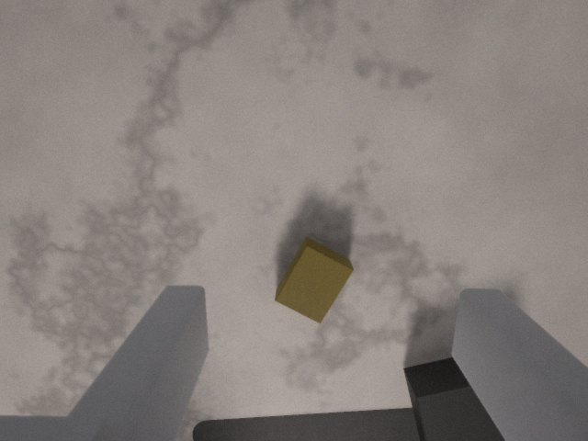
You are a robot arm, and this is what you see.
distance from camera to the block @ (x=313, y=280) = 6.4 in.
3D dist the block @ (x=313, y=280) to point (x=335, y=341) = 1.7 in.
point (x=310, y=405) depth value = 7.6 in.
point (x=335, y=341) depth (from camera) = 7.3 in.
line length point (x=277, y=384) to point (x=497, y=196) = 5.5 in.
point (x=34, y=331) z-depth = 7.3 in.
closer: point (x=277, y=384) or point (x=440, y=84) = Point (x=440, y=84).
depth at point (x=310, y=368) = 7.4 in.
